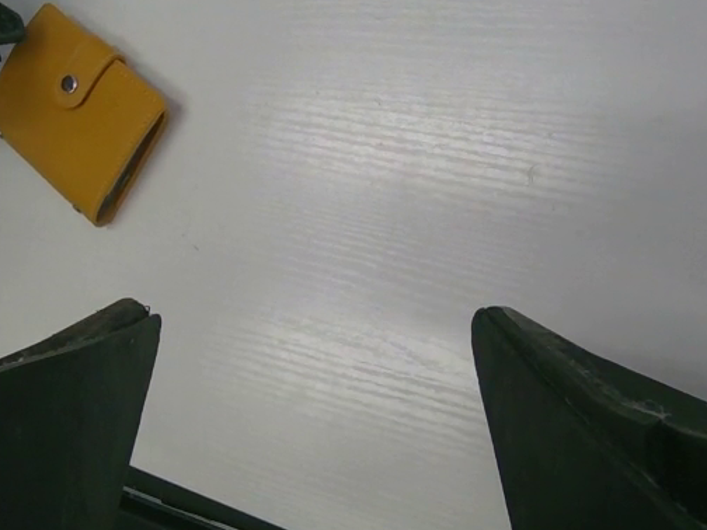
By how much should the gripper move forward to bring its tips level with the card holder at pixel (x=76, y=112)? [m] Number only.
0.175
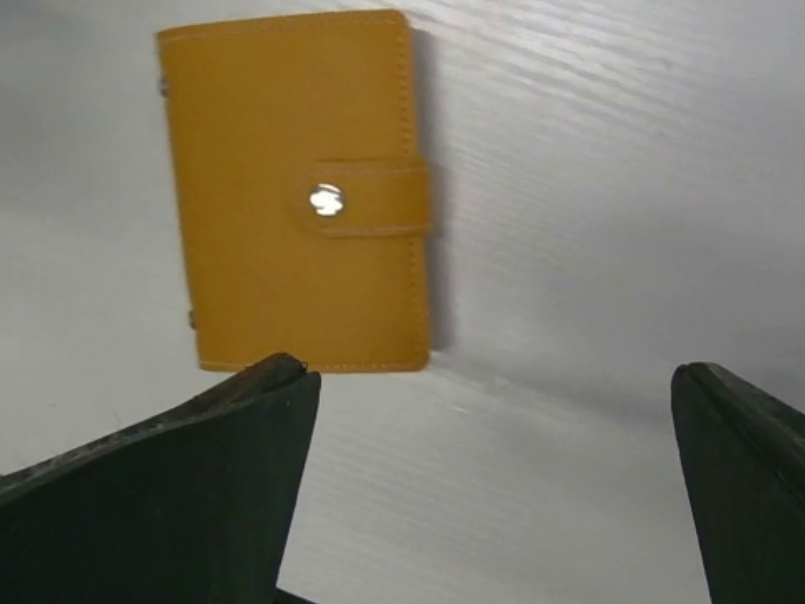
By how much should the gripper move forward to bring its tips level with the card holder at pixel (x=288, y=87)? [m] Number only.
0.094
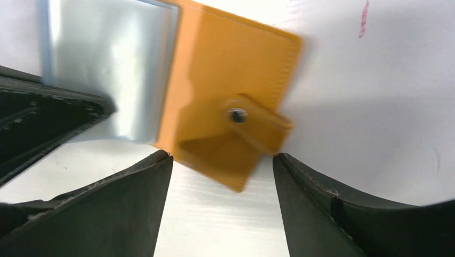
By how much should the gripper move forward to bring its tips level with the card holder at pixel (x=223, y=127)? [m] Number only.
0.020
